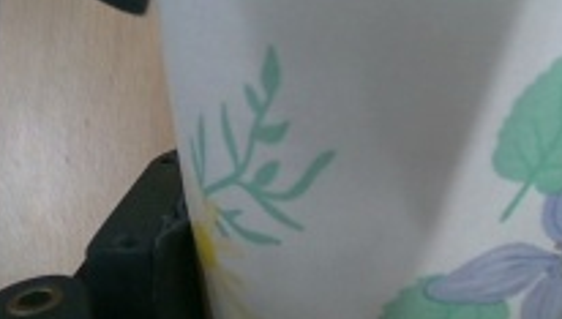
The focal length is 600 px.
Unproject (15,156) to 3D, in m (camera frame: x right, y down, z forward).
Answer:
(-0.075, -0.001, 0.175)

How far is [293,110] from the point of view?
44 mm

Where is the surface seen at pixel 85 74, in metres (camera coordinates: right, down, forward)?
(-0.058, -0.025, 0.181)

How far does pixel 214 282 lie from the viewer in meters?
0.06

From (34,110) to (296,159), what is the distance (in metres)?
0.15

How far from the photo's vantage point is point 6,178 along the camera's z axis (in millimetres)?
173

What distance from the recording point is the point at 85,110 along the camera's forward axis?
17.8cm

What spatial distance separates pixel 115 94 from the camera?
0.18 meters

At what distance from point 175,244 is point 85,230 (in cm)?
10.7

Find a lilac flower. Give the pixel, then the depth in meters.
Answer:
[549, 268], 0.052 meters

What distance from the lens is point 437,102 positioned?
0.04 meters

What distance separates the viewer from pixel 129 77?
18.0cm

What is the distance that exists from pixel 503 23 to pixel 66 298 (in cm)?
4.7

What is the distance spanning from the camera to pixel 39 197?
171 millimetres

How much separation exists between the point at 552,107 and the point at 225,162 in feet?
0.09
